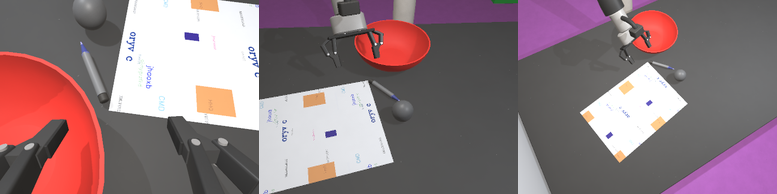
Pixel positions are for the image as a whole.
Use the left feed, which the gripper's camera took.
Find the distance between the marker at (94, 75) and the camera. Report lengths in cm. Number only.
15.2
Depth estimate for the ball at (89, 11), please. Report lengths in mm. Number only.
151
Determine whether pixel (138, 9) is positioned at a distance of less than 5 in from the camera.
nope
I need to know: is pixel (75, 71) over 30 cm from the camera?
nope
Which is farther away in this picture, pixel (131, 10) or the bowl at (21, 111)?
pixel (131, 10)
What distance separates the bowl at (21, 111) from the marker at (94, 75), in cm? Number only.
8.5
